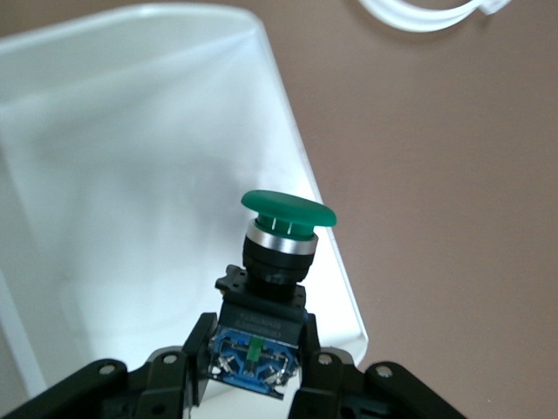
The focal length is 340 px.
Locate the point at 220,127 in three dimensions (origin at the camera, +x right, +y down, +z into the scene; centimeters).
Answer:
(-4.7, -6.4, 26.1)

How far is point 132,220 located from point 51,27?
16.6 cm

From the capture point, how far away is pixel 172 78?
0.833 ft

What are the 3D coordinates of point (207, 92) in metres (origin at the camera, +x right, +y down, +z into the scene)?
(-0.057, -0.091, 0.259)

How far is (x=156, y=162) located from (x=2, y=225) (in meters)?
0.116

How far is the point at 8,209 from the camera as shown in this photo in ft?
0.785

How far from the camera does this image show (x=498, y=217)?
348 mm

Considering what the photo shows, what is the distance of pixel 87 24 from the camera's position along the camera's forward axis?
23.7 centimetres

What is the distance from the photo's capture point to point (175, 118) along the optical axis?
0.255 metres

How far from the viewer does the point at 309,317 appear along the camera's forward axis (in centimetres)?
14.8

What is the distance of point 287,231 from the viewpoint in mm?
127

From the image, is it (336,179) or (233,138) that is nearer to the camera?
(233,138)

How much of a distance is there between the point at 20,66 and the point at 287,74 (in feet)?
0.678

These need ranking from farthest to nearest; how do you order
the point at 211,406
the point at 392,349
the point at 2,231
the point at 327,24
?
the point at 392,349 → the point at 327,24 → the point at 211,406 → the point at 2,231

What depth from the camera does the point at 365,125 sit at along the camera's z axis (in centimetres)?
33.0

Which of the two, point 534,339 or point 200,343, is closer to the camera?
point 200,343

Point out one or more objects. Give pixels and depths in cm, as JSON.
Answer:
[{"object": "button", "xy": [275, 253], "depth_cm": 12.4}]

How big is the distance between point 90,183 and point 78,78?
7.7 centimetres
